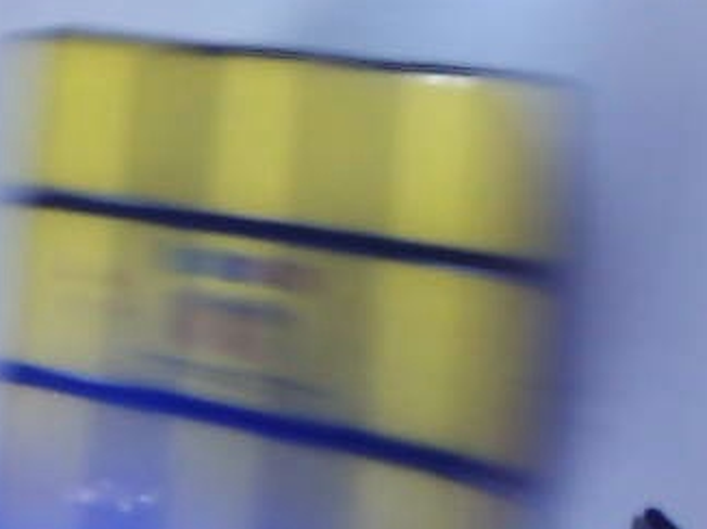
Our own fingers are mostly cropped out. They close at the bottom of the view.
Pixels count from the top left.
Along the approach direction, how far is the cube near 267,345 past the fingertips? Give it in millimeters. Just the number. 14
